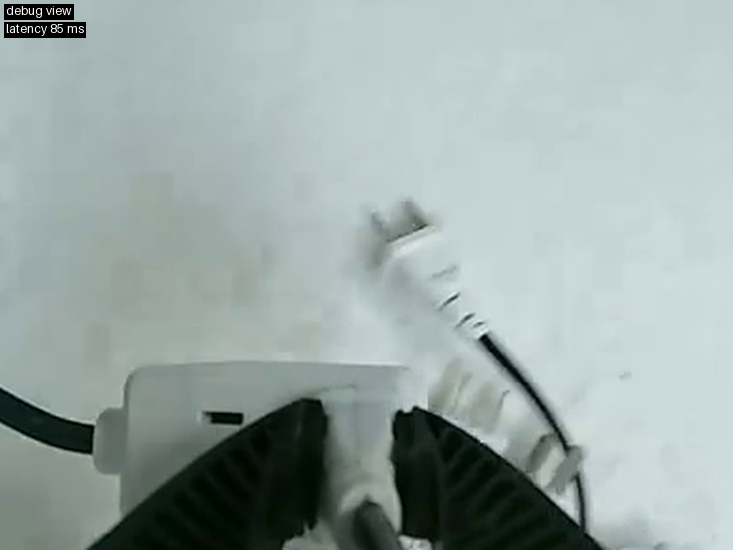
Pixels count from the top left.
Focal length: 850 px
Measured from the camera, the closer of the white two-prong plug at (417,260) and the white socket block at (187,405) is the white socket block.
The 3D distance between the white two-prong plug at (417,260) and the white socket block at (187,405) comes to 127 mm.
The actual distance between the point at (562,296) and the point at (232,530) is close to 187 mm.
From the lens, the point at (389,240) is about 277 mm away.
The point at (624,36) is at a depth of 304 mm.
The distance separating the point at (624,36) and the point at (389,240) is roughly 115 mm.
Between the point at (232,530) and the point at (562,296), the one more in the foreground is the point at (232,530).
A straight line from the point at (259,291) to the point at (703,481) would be 149 mm long.
